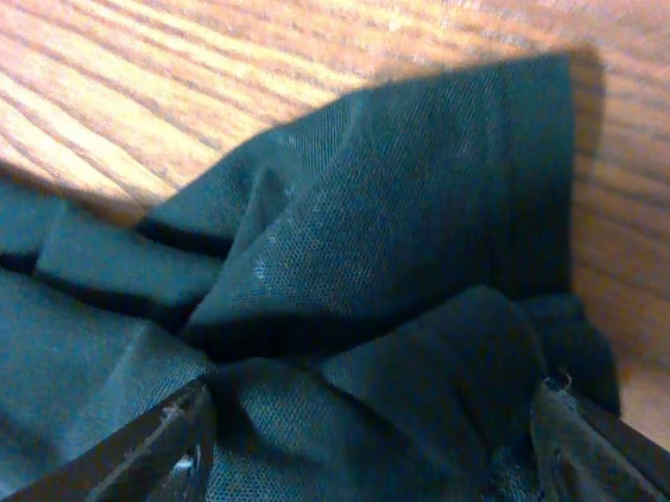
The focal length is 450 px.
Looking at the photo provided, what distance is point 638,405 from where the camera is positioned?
102 mm

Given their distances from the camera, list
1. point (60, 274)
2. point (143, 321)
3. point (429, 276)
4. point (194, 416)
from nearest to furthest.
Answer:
point (194, 416) < point (429, 276) < point (143, 321) < point (60, 274)

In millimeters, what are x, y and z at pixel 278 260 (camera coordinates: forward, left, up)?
(110, 13, -2)

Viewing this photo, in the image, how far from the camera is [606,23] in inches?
3.99

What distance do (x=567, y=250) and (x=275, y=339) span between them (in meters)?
0.08

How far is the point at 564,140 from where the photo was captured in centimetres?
10.4

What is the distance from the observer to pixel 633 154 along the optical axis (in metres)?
0.10

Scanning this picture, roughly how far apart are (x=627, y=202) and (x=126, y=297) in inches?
6.05

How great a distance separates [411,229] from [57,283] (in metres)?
0.14

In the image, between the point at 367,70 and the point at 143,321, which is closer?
the point at 367,70

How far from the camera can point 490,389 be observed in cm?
9.4

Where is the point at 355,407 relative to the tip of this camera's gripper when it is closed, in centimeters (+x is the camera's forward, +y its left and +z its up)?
(-0.2, 0.3, 0.2)

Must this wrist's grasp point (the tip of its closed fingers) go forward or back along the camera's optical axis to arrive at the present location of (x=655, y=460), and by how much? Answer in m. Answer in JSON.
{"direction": "back", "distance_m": 0.035}

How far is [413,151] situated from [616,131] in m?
0.05

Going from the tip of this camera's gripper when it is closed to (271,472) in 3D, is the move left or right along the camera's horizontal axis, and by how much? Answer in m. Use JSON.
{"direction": "left", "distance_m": 0.020}

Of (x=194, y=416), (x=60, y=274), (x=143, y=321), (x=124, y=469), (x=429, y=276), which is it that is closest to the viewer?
(x=124, y=469)

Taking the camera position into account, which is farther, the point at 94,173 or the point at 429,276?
the point at 94,173

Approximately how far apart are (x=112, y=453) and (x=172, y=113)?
11.9 centimetres

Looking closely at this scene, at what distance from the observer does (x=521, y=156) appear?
0.11 m

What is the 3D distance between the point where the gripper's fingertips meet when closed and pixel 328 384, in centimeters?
1.1

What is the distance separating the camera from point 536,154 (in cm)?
10.6

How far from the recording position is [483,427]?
0.09 m

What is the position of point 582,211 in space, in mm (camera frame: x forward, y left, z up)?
(105, -60, 10)

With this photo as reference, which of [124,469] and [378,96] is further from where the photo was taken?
[378,96]

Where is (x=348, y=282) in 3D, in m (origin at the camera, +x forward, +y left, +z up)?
(0.109, -0.003, -0.008)

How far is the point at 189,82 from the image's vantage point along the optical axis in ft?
0.50
